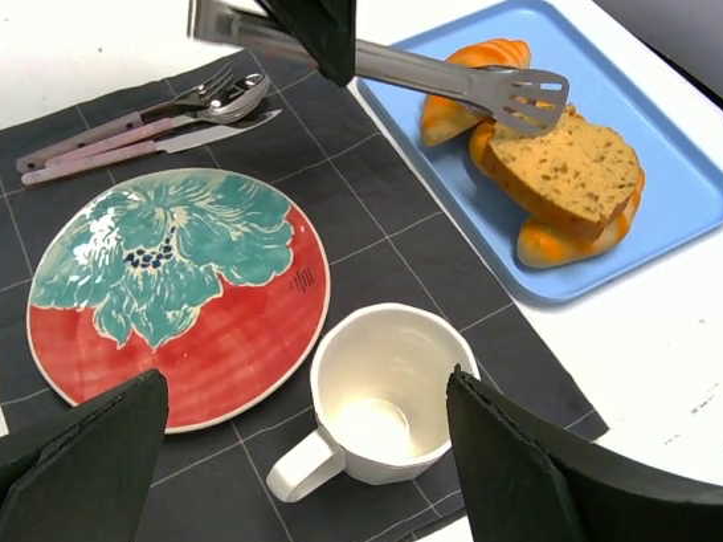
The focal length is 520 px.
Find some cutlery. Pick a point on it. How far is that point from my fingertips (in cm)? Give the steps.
Where the fingertips would meet: at (306, 383), depth ≈ 14.9 cm
Cutlery: at (215, 133), depth ≈ 47.1 cm
Ahead = object depth - fingertip depth = 47.1 - 14.9 = 32.2 cm
Right of the fingertips ≈ -9.7 cm
Down from the fingertips ≈ -19.2 cm
Total distance = √(ahead² + right² + down²) = √(32.2² + (-9.7)² + (-19.2)²) = 38.7 cm
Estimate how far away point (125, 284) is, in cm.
39.5
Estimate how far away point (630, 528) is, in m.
0.060
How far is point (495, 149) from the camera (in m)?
0.387
